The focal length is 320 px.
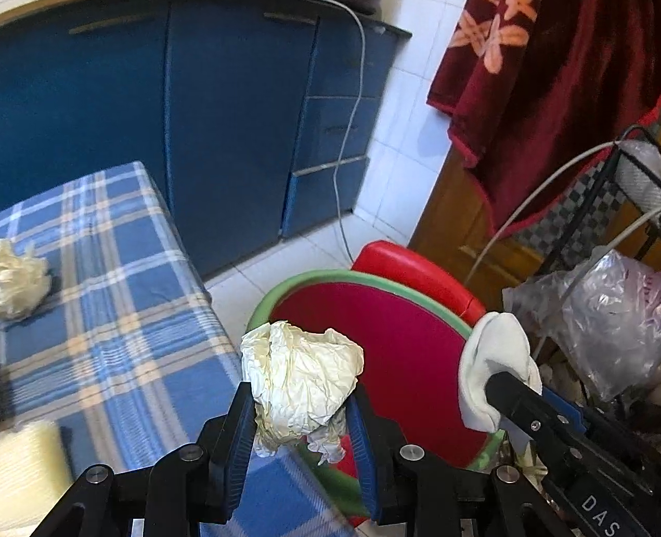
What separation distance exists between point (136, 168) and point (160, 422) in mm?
285

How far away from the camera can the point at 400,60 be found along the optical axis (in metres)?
0.91

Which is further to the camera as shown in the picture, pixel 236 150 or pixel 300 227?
pixel 300 227

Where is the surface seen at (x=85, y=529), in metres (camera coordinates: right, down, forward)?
(-0.049, 0.051, 0.033)

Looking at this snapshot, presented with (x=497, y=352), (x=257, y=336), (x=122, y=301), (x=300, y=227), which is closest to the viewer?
(x=257, y=336)

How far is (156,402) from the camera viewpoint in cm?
13.9

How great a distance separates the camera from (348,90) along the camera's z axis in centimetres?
86.5

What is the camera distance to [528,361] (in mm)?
142

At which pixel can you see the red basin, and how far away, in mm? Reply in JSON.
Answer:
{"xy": [411, 349], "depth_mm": 381}

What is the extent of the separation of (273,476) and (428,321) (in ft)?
0.90

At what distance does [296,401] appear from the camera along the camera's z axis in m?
0.10

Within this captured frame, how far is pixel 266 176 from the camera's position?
0.84 m

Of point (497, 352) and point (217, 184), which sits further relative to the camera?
point (217, 184)

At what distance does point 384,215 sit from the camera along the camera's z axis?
126.7 cm

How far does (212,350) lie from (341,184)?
1043mm

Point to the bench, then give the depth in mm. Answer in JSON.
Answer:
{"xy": [115, 276], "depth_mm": 191}

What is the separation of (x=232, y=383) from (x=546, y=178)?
32.63 inches

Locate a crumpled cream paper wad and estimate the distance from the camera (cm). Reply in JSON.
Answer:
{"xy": [299, 375], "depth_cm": 10.3}

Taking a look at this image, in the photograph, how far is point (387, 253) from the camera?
408mm

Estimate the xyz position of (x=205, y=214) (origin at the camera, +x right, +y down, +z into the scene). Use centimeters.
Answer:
(-30.5, -14.0, 74.8)
